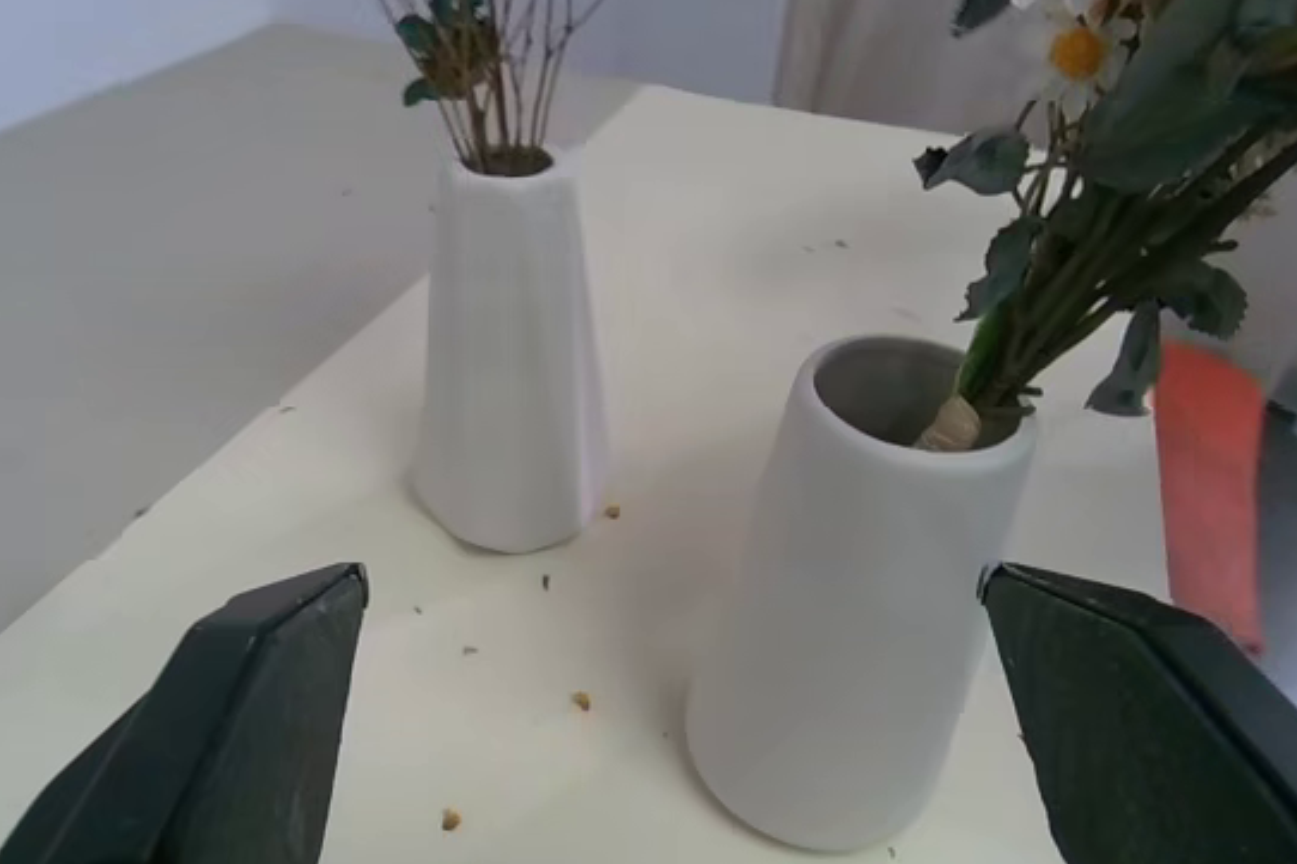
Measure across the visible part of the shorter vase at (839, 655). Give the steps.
Physical size ≈ 14.8 cm
Opposite edges: (777, 838), (947, 345)
Apparent size = √((947 − 777)² + (838 − 345)²) = 521 px
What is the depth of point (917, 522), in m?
0.211
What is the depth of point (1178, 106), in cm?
15.2
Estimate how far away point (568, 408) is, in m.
0.352
